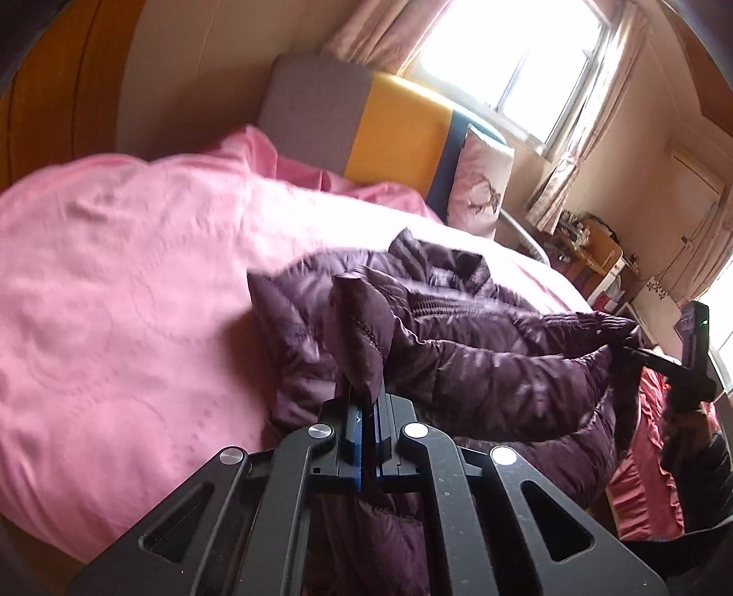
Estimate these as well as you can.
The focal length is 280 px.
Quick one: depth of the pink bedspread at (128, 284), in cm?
20.7 cm

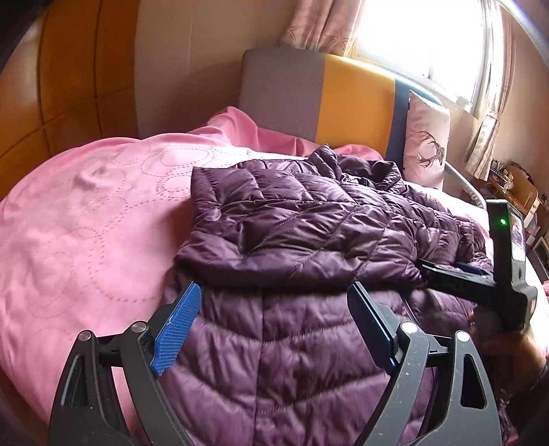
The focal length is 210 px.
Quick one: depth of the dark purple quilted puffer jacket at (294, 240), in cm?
18.4 cm

